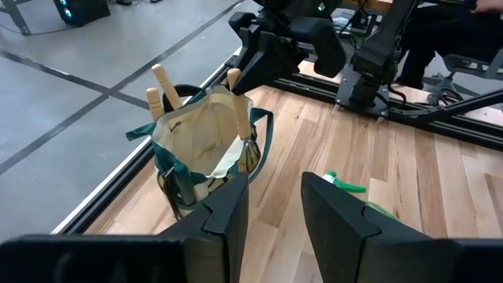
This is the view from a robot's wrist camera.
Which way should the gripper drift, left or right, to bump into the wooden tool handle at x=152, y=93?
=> Left
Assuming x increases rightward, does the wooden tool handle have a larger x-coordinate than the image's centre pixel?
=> No
